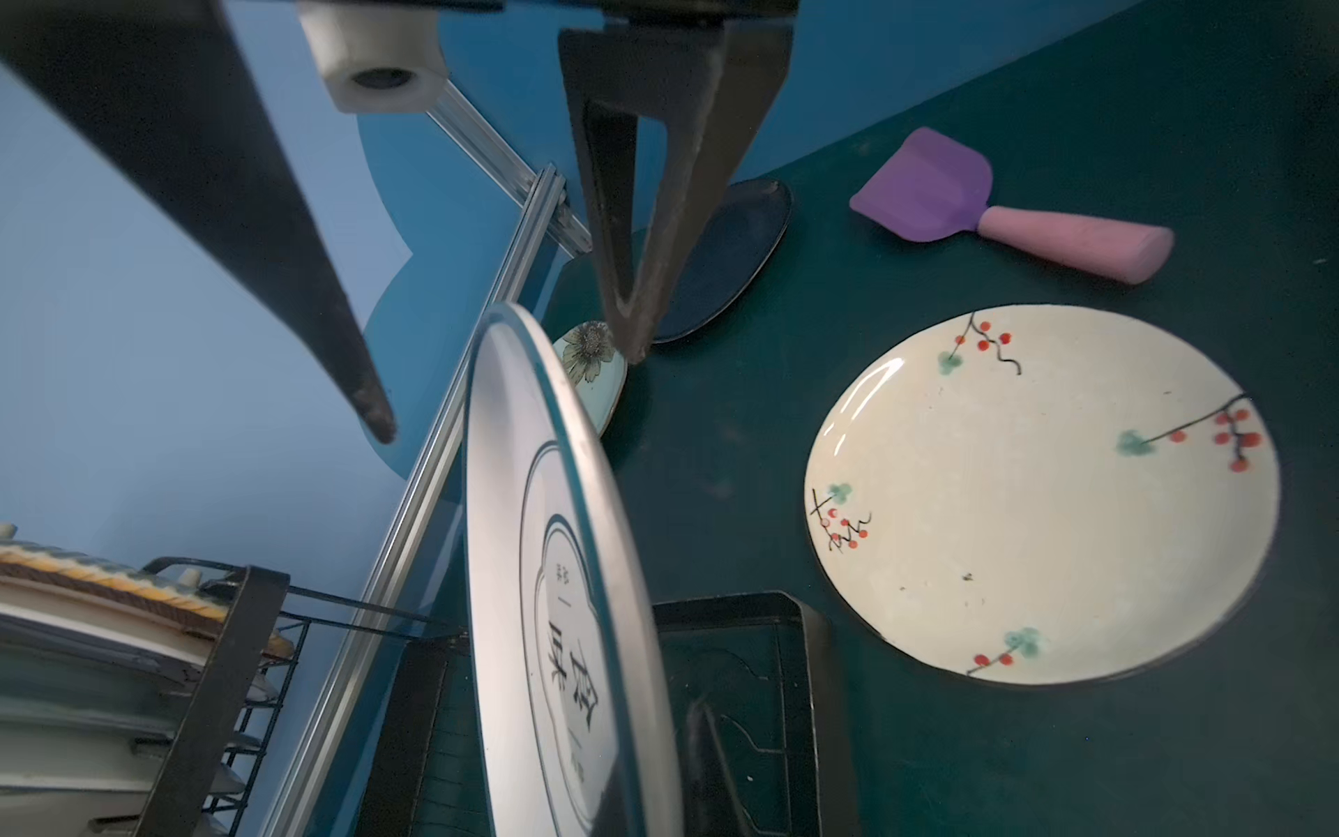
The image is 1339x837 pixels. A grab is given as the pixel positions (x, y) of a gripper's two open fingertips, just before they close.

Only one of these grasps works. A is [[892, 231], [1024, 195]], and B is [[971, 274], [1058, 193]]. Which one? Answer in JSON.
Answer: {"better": "B", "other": "finger_hits_object"}

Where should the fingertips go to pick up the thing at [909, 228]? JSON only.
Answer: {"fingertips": [[904, 258], [1004, 168]]}

